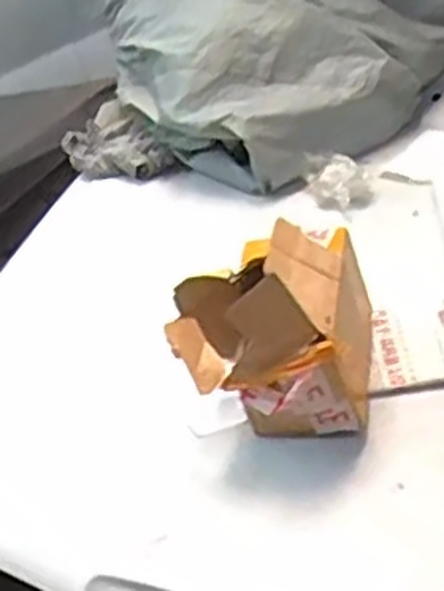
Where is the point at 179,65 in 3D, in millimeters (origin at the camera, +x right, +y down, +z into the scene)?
(-68, -375, 1456)

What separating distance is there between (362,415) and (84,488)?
1.062ft

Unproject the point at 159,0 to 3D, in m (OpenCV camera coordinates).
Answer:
(-0.106, -0.499, 1.511)

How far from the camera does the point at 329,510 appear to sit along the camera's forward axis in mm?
895

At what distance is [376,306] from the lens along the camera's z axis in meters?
1.122

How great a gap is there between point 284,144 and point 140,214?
0.884ft

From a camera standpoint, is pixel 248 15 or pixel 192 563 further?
pixel 248 15

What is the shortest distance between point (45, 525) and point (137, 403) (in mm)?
171

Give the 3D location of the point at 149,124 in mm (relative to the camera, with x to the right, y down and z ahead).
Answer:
(-123, -293, 1527)

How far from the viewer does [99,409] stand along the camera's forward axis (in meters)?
1.092

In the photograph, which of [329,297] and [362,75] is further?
[362,75]

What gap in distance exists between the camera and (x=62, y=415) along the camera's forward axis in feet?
3.654

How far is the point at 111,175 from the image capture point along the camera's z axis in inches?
62.56

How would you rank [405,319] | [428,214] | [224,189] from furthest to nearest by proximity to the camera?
[224,189]
[428,214]
[405,319]

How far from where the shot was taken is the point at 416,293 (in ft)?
3.632

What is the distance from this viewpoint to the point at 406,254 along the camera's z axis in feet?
3.862

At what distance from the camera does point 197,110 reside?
138.4 centimetres

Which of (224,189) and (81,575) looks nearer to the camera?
(81,575)

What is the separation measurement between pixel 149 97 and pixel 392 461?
0.823 meters

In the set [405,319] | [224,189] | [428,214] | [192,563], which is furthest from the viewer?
[224,189]

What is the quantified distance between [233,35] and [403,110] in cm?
31.0

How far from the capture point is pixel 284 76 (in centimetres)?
137.8

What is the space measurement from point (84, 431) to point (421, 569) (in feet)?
1.448
